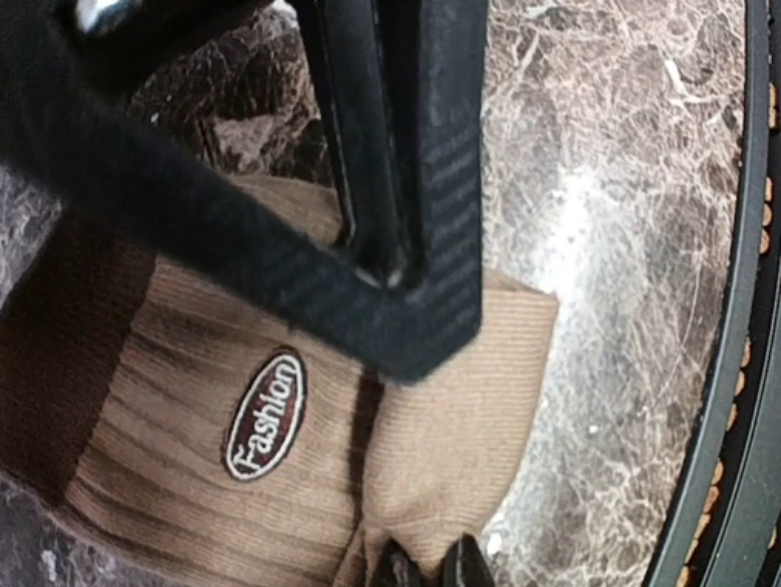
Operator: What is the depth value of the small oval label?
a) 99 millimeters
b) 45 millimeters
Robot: a) 99 millimeters
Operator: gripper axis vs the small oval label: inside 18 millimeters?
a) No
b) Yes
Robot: a) No
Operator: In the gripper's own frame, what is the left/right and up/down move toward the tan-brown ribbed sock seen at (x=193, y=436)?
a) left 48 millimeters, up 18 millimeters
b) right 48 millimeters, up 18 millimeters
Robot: a) left 48 millimeters, up 18 millimeters
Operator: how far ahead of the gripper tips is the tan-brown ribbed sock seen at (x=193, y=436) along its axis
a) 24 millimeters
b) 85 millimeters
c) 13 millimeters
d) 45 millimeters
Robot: c) 13 millimeters
